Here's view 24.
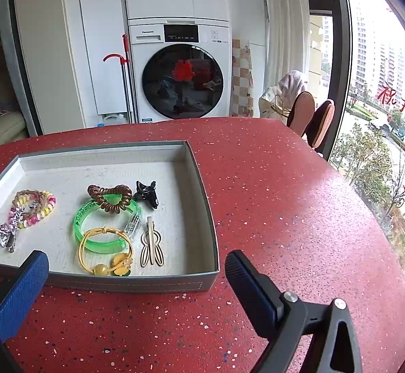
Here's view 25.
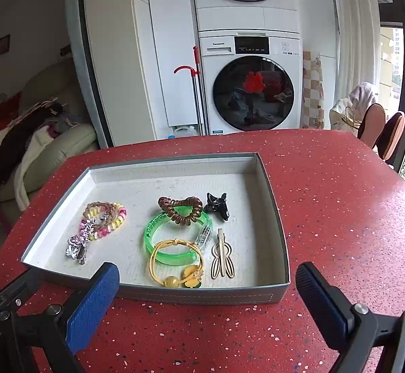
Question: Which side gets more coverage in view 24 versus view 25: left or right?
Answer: right

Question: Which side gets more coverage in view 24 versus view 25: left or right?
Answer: right

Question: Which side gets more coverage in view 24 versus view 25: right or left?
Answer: right

